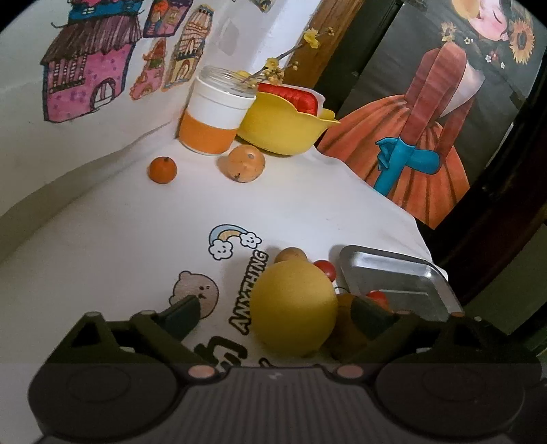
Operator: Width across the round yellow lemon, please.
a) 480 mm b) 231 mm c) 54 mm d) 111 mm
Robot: c)
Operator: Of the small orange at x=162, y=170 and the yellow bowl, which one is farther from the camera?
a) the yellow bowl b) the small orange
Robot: a)
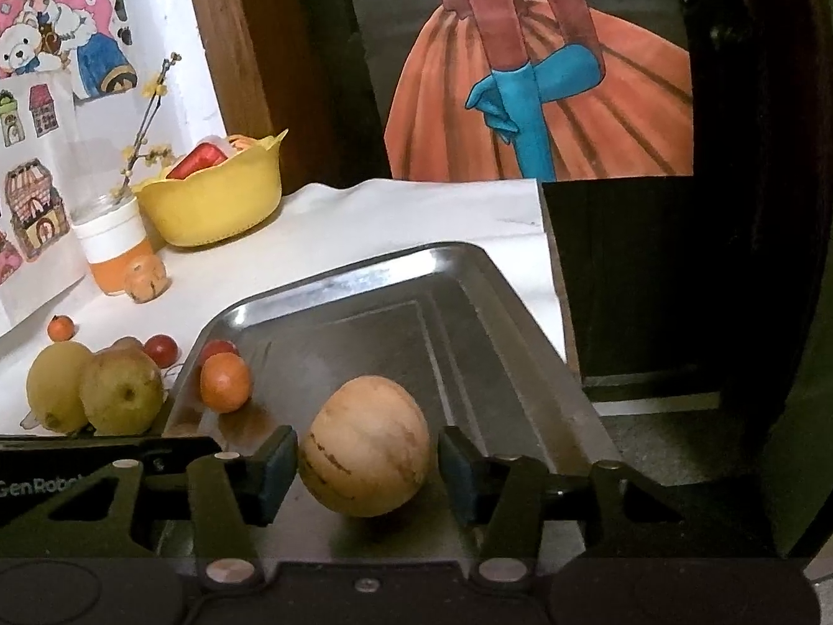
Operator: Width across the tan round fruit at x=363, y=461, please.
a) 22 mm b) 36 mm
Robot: b)
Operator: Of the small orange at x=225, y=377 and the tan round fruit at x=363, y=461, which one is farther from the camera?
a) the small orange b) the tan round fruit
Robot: a)
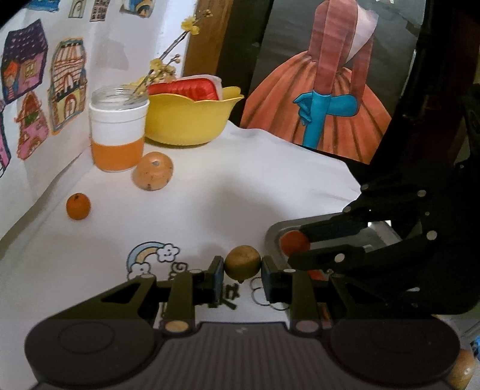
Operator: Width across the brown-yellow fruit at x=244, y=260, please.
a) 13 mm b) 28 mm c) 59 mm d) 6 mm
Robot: b)
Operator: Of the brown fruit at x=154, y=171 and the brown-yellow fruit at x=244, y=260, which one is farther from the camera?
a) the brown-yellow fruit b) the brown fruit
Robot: b)
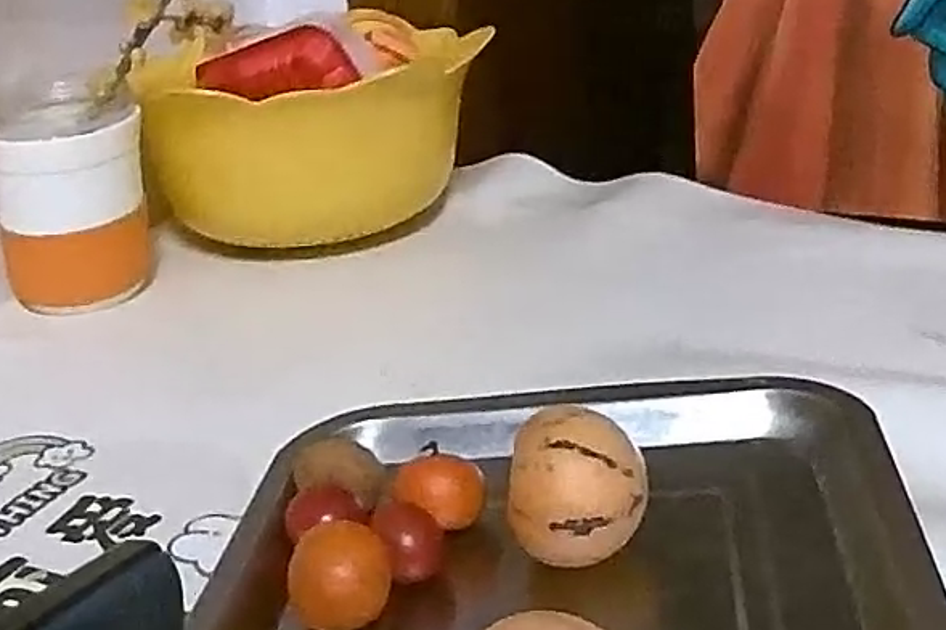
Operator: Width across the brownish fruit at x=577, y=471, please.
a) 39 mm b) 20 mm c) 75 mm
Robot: a)
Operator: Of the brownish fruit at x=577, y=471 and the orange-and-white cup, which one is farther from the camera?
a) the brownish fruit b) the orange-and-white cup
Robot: b)
